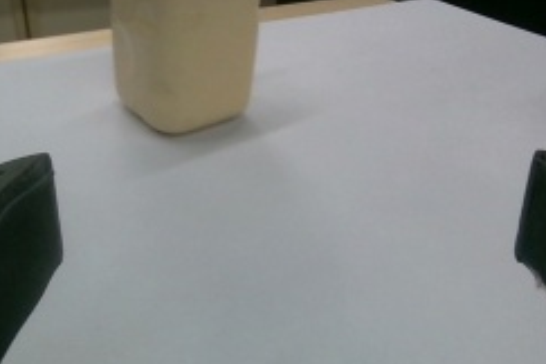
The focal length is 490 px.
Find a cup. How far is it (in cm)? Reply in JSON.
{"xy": [183, 37], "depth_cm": 29.5}
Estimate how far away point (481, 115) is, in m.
0.404
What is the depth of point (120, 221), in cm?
26.2
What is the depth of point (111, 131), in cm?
33.8
